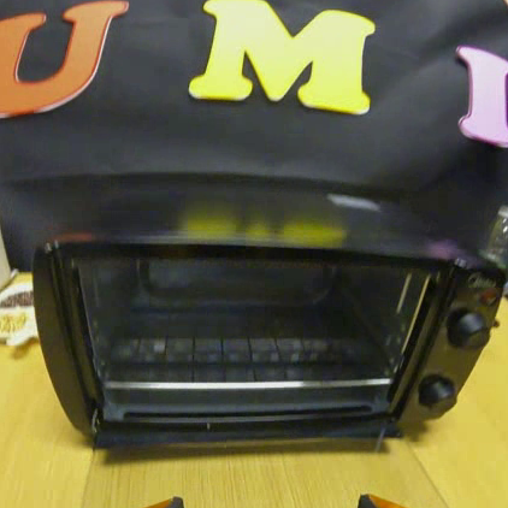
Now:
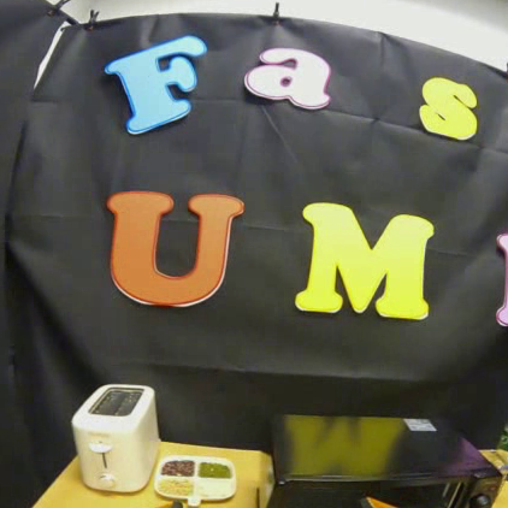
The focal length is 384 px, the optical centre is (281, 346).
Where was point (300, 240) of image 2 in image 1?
[198, 29]
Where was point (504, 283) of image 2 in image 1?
[468, 94]
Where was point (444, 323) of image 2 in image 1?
[391, 122]
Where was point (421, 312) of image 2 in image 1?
[360, 105]
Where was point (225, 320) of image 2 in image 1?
[100, 120]
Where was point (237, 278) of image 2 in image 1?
[115, 71]
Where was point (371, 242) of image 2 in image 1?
[292, 31]
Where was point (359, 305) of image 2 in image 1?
[275, 91]
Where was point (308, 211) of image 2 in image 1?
[211, 4]
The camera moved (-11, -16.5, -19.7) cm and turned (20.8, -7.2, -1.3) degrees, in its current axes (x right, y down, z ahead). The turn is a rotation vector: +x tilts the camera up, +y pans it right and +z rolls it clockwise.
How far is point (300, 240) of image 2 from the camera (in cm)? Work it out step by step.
Same point in image 1: (198, 29)
Lens distortion: too large to triangulate
Estimated depth ≈ 83.0 cm
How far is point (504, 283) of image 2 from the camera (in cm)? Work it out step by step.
Same point in image 1: (468, 94)
Lens distortion: too large to triangulate
Estimated depth ≈ 86.5 cm
